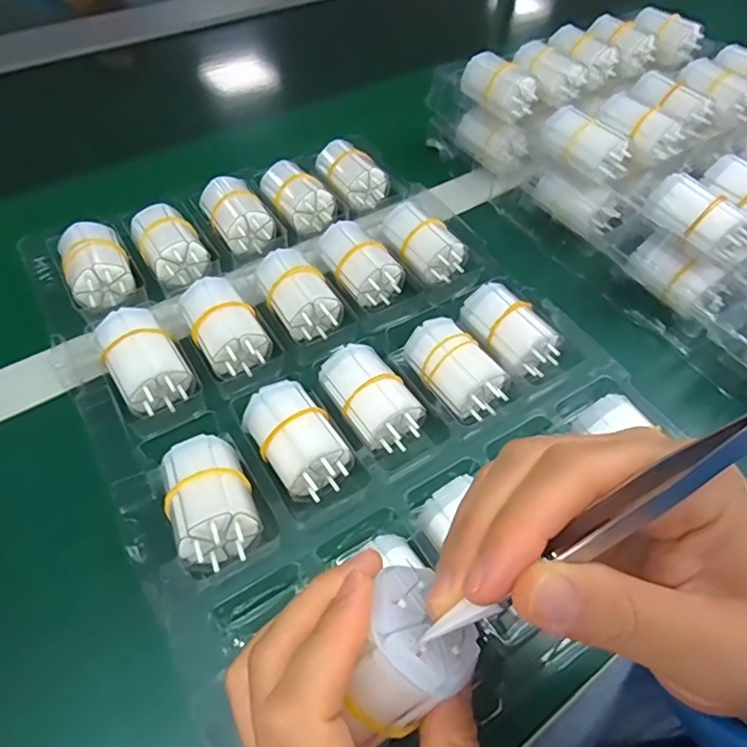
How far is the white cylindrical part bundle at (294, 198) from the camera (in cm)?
42.5
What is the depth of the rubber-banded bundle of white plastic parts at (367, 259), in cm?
38.0
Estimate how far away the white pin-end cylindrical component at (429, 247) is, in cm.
39.8
